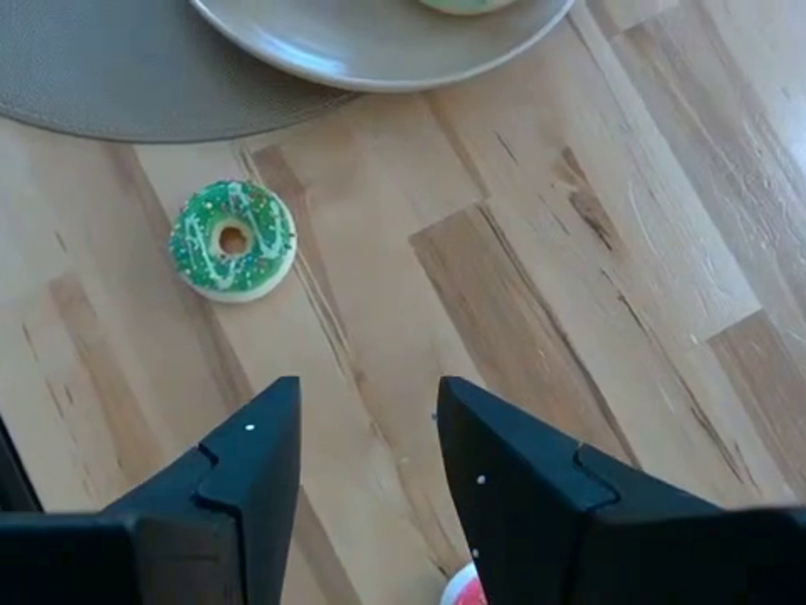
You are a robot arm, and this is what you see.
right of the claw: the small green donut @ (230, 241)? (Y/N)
N

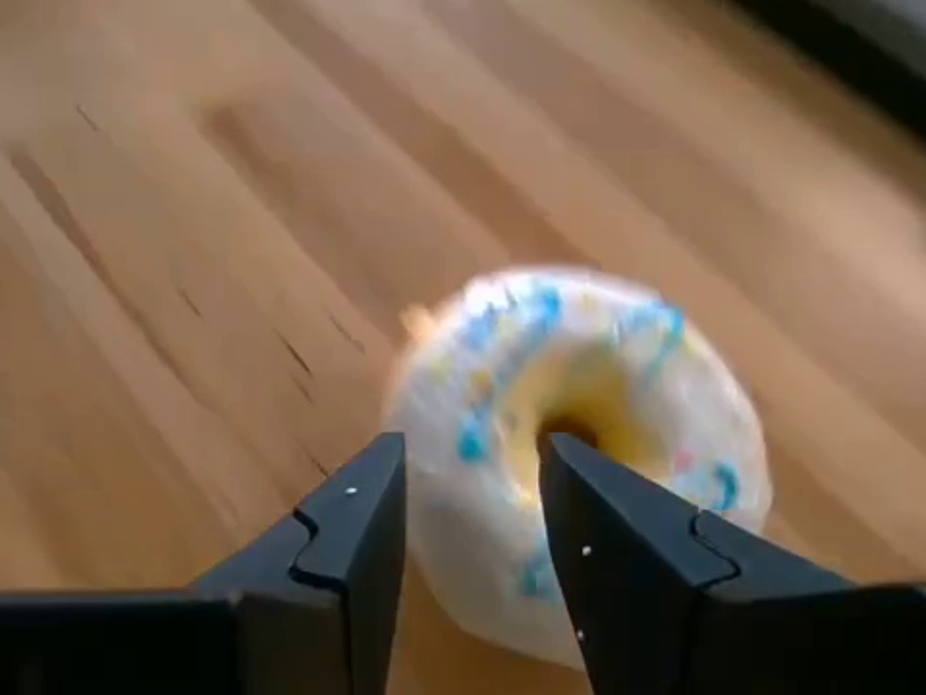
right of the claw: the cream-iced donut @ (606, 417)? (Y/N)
Y

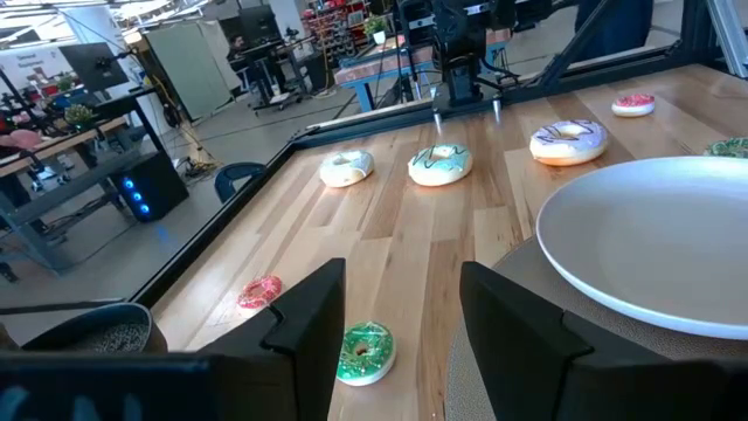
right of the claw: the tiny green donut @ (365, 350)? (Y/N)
N

